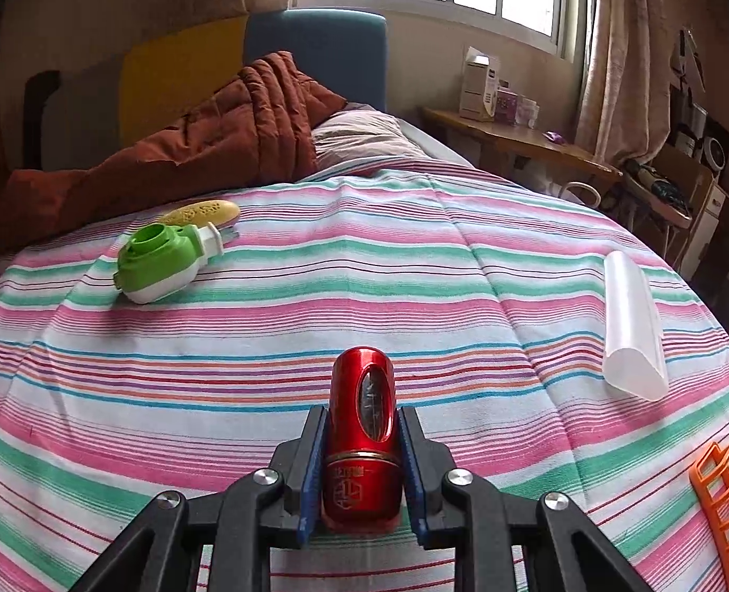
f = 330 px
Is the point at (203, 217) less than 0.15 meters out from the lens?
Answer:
Nope
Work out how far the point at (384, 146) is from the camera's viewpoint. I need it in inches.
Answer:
Estimated at 16.7 inches.
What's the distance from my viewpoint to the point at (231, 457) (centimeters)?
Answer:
About 11.3 centimeters.
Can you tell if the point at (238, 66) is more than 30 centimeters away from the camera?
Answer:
Yep
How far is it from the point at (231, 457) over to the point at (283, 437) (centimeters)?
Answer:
Roughly 2.4 centimeters.
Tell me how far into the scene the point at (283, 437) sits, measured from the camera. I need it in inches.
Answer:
4.8 inches.
